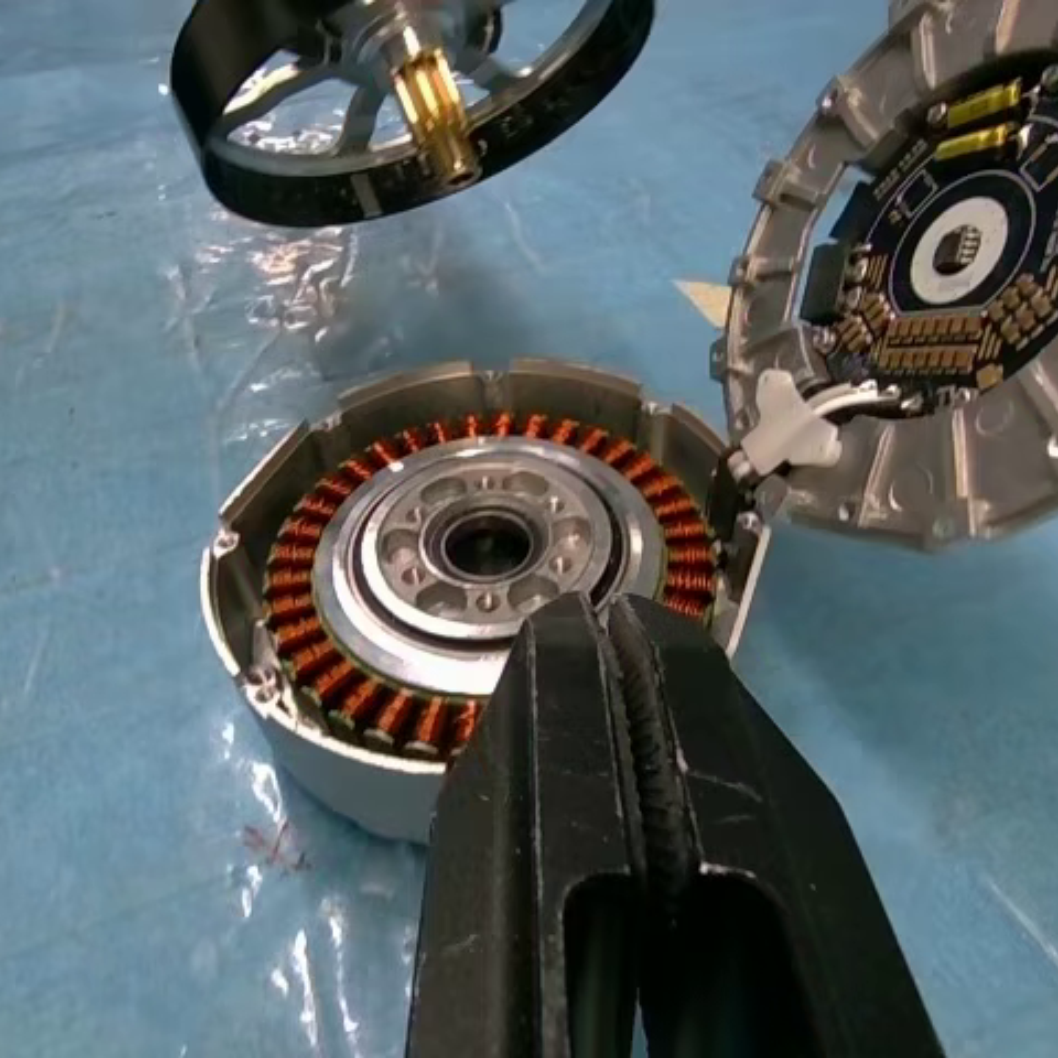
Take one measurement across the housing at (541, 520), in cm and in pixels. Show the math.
True size ≈ 9.5 cm
Opposite edges: (249, 701), (701, 423)
Apparent size = √((701 - 249)² + (701 - 423)²) = 531 px
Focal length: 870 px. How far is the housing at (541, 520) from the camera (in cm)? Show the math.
Depth = focal length · true size / apparent size = 870 · 9.5 / 531 = 15.6 cm
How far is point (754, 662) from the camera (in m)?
0.168
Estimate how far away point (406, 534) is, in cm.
15.4
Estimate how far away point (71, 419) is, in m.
0.230
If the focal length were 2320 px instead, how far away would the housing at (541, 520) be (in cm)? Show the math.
Depth = focal length · true size / apparent size = 2320 · 9.5 / 531 = 41.5 cm
